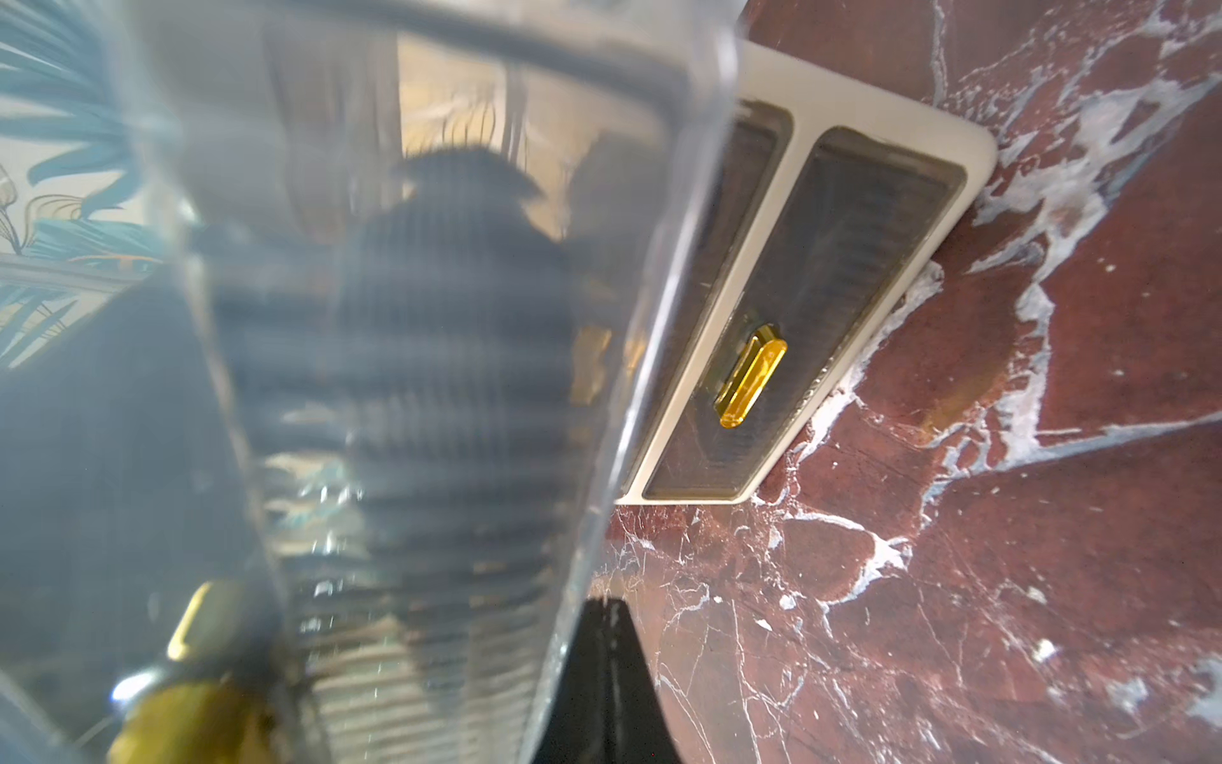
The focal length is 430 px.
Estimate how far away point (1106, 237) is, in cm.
12.8
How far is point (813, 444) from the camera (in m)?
0.23
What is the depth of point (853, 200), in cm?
15.7
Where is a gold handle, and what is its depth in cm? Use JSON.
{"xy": [765, 348], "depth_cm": 18.2}
